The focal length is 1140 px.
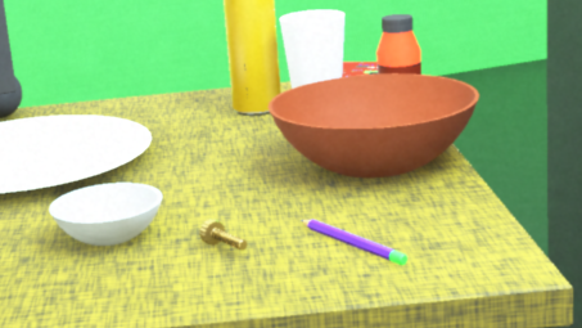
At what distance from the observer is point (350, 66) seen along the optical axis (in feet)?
4.192

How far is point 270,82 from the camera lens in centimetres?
120.4

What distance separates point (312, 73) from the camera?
1166mm

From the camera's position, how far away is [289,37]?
116.2 centimetres

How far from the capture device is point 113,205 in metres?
0.929

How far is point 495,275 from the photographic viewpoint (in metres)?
0.782

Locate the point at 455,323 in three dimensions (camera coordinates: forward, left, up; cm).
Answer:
(76.1, -10.8, -10.5)

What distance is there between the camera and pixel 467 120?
977mm

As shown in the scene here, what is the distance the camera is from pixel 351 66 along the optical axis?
4.191 ft

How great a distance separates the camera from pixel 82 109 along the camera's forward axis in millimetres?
1292
